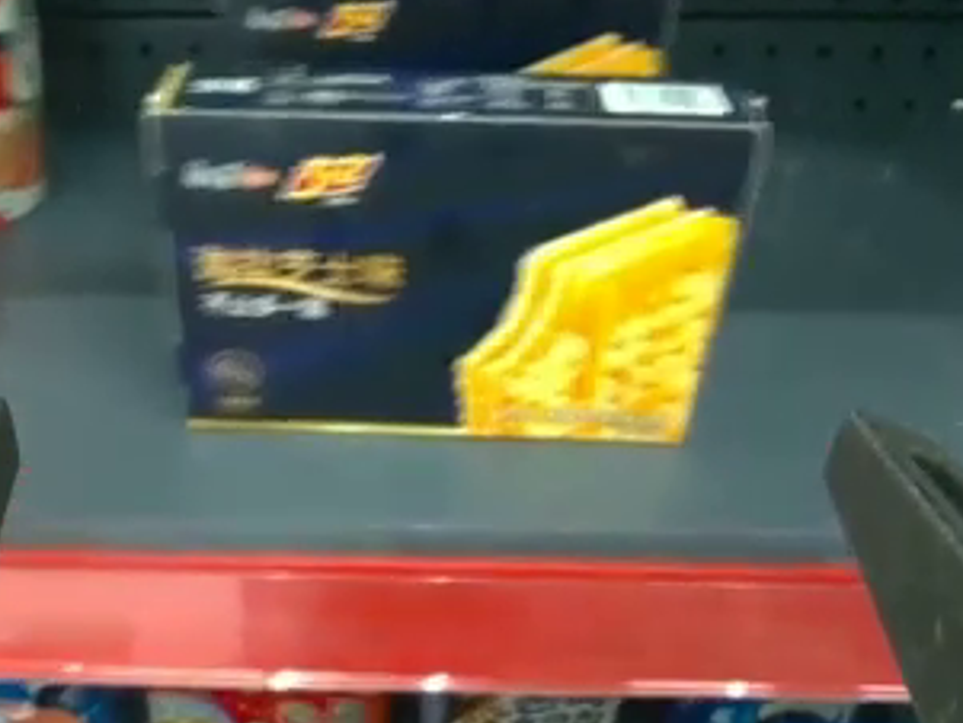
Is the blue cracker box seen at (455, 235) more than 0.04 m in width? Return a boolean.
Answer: true
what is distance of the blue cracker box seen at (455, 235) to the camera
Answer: approx. 0.264 m
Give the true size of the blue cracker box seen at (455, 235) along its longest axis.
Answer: approx. 0.145 m
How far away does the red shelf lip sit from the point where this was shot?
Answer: approx. 0.275 m
